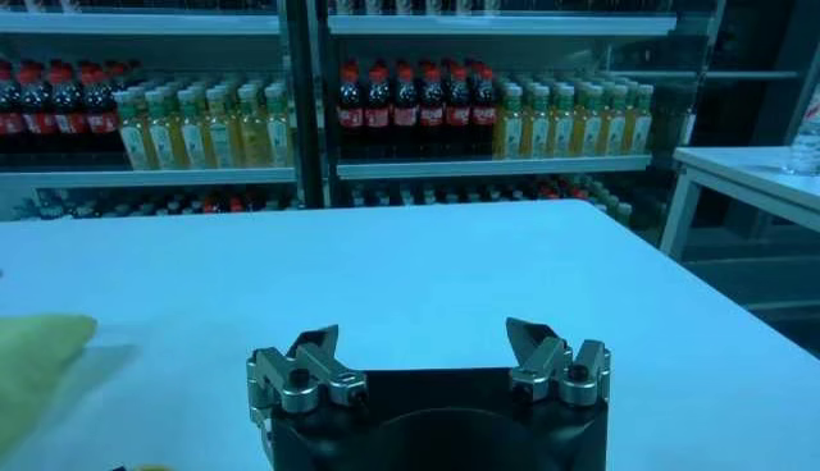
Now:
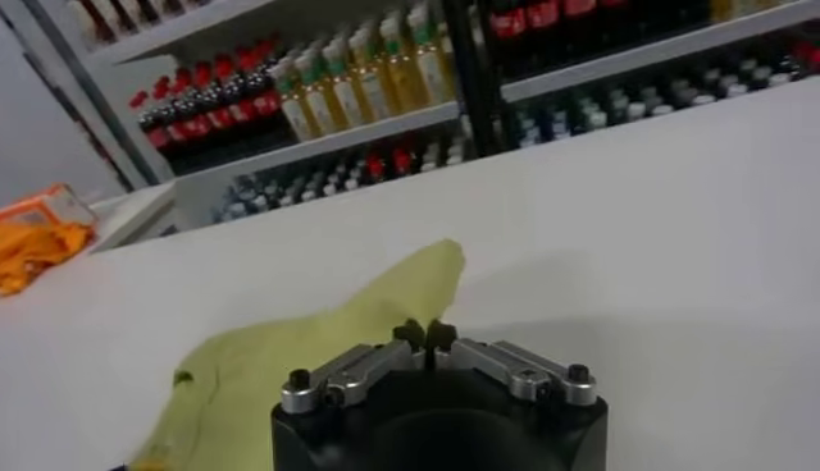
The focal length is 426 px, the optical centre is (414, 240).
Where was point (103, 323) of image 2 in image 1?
out of view
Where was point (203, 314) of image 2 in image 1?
out of view
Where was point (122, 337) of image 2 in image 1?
out of view
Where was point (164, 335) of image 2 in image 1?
out of view
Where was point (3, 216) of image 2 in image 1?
out of view
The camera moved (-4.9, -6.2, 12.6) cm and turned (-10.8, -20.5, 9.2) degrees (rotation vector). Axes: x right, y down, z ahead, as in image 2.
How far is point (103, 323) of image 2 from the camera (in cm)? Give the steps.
Match in image 1: out of view, so can't triangulate
Estimated depth ≈ 50.7 cm
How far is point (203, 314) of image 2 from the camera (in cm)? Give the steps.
Match in image 1: out of view, so can't triangulate
Estimated depth ≈ 45.2 cm
